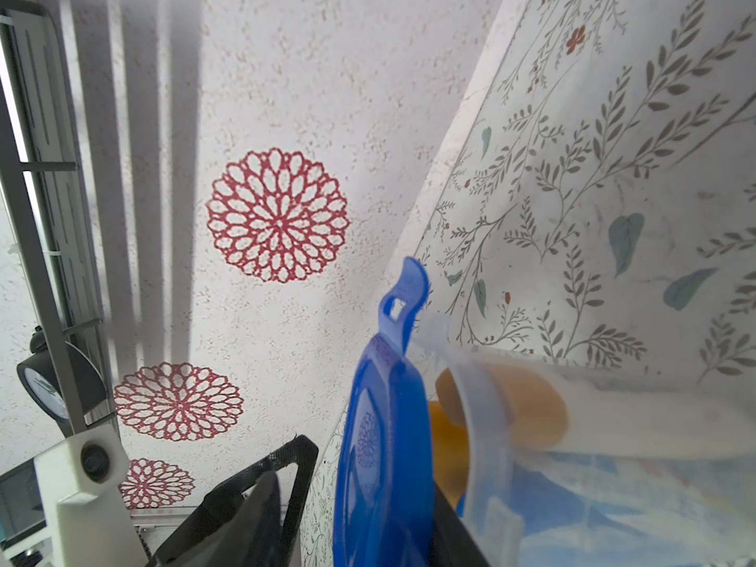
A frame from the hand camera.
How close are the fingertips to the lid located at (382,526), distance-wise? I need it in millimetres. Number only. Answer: 24
